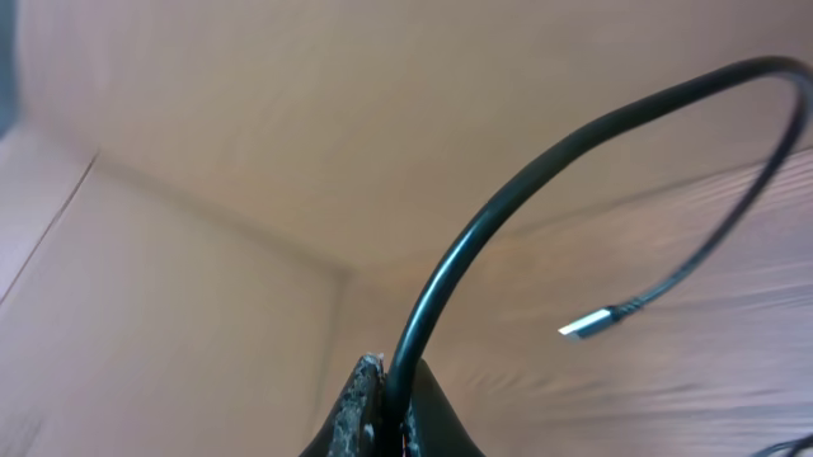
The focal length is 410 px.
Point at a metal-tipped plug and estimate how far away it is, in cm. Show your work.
Pixel: (602, 317)
Opposite edges: (567, 336), (615, 312)
Span in pixels = sqrt((615 - 567)**2 + (336 - 312)**2) = 54 px
Actual span ~ 7.6 cm
Distance from the camera = focal length * actual span / span in pixels = 410 * 7.6 / 54 = 57.7 cm
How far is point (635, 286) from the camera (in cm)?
54.5
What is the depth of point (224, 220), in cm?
96.7
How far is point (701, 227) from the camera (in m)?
0.511
